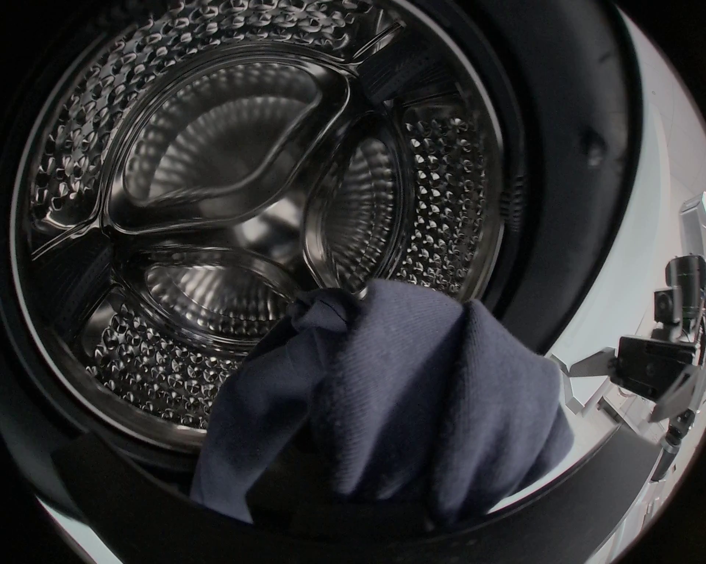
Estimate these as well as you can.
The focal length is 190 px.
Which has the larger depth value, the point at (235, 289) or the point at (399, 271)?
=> The point at (399, 271).
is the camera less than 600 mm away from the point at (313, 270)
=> Yep.
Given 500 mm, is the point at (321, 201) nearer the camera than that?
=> Yep.
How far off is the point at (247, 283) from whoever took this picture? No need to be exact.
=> ~278 mm.
